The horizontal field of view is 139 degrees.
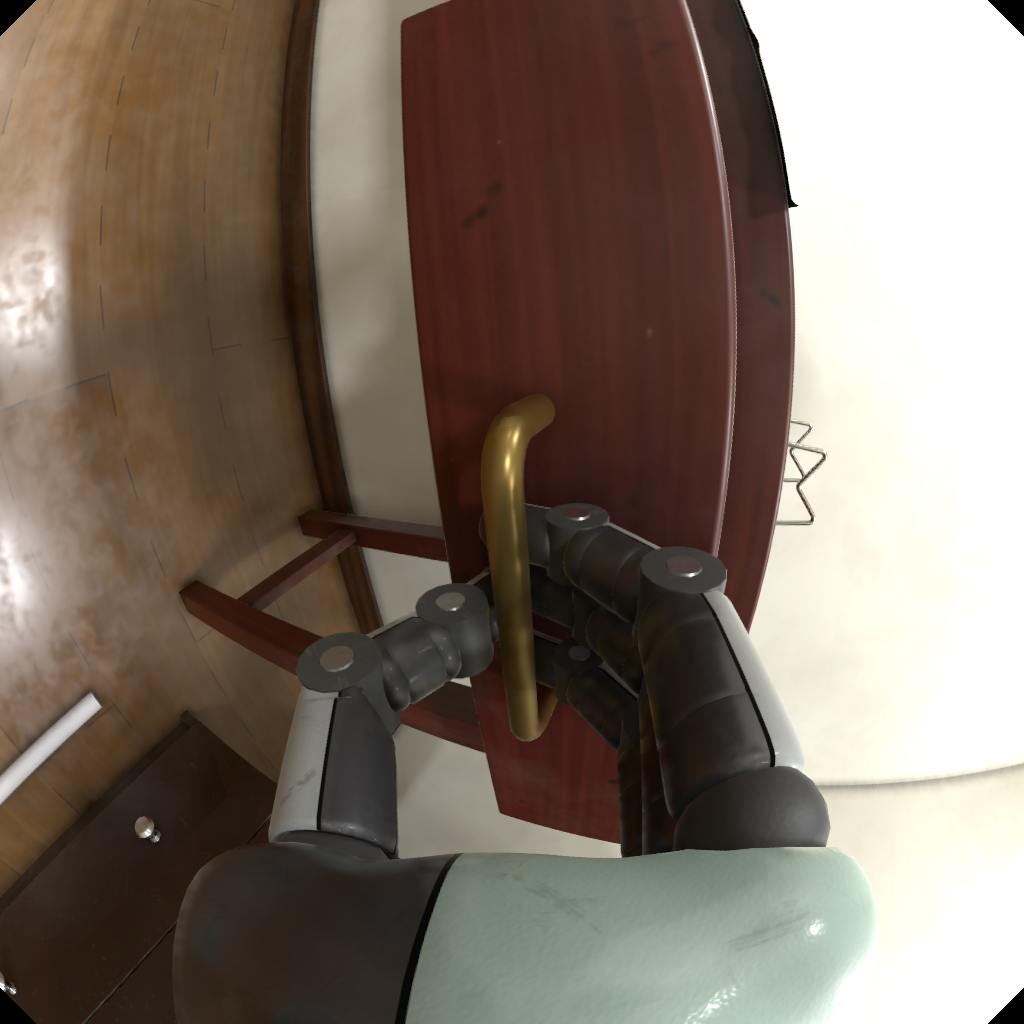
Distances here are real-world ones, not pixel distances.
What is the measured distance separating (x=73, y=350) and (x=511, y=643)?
665 millimetres

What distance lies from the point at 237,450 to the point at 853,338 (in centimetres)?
93.8

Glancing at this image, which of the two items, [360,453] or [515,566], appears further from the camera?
[360,453]

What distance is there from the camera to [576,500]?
12.3cm

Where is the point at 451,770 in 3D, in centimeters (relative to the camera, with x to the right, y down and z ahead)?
(-14.5, 61.9, 87.1)

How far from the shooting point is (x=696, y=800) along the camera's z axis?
0.037 meters

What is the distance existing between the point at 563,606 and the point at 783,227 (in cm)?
15.4

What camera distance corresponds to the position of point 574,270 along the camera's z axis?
0.314 feet

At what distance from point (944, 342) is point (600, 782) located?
64.6 centimetres

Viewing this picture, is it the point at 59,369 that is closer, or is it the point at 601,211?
the point at 601,211

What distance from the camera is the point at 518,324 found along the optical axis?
0.353ft

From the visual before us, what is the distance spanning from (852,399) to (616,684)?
21.24 inches

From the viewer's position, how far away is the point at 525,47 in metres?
0.067

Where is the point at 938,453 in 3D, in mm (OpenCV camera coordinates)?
(591, -81, 365)

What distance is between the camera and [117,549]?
416 mm

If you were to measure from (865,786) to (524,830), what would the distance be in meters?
0.832

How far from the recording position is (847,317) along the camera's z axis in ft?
1.200

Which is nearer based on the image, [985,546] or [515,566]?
[515,566]

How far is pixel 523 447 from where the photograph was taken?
0.310 feet

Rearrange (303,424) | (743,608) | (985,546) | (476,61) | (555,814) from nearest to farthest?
1. (476,61)
2. (743,608)
3. (555,814)
4. (985,546)
5. (303,424)

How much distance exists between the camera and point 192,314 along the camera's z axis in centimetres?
48.0

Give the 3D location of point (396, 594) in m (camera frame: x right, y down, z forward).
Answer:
(-0.246, 0.176, 0.863)

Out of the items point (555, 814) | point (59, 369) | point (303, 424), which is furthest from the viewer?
point (303, 424)
